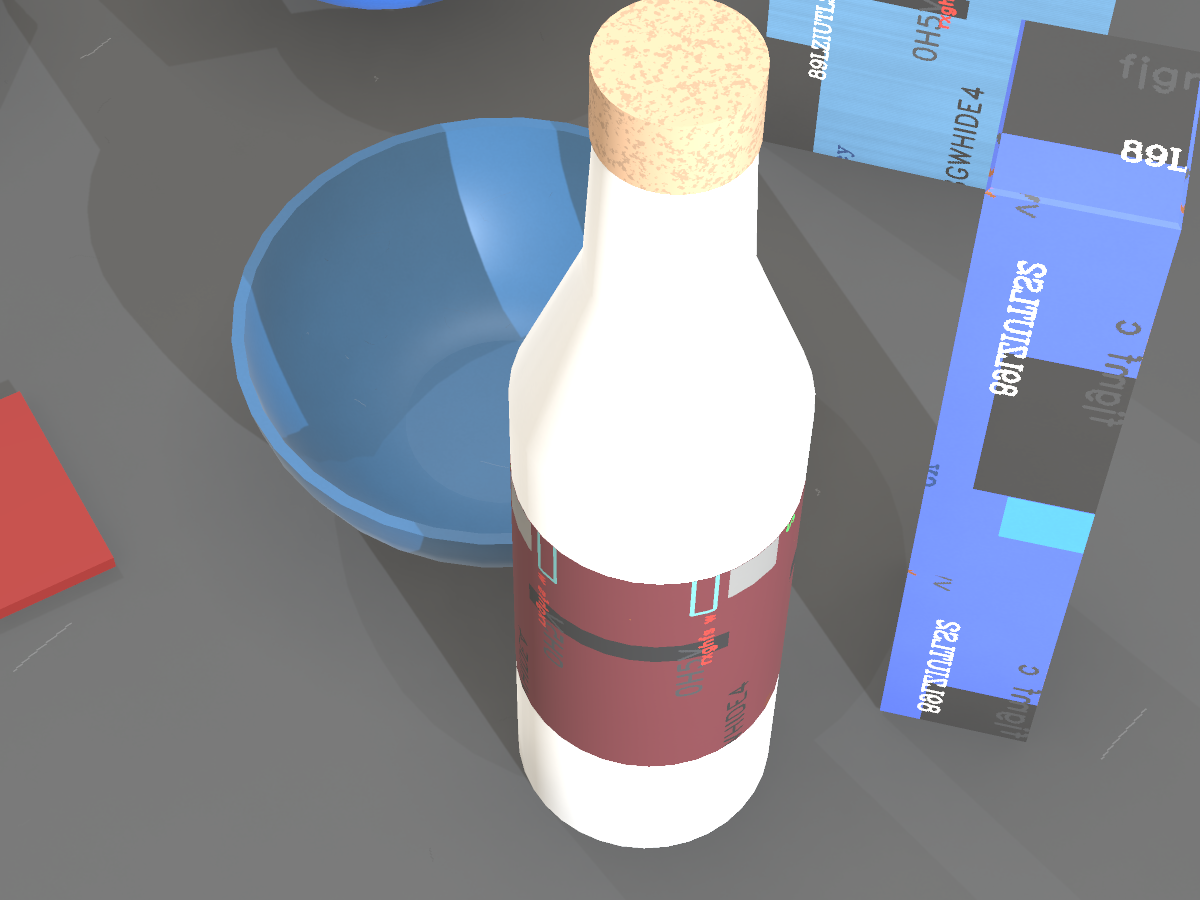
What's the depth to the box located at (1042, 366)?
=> 0.504 metres
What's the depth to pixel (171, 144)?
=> 0.726 metres
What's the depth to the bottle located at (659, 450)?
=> 0.481 metres
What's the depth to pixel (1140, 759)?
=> 0.618 metres
